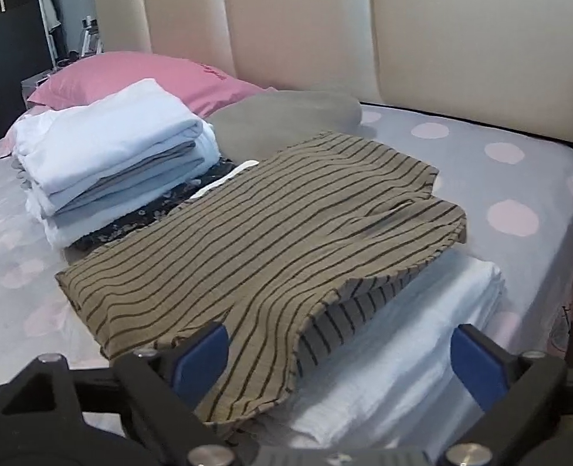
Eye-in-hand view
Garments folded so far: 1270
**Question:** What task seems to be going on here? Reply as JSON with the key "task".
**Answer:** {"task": "folding and stacking laundry on a bed"}

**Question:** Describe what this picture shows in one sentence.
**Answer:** A gripper's dark fingertips are near a brown striped cloth item lying on a bed, with folded light-coloured fabric stacked beside it and a pink pillow behind.

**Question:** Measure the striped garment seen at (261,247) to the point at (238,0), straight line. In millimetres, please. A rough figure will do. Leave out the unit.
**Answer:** 916

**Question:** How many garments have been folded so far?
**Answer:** So far, 1270 garments have been folded.

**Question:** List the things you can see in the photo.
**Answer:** There is a striped brown cloth item, a stack of folded white and pale blue fabric, other white cloth, a pink pillow, a grey-beige cushion-like item, a spotted bed sheet, a beige padded panel and two dark gripper fingers.

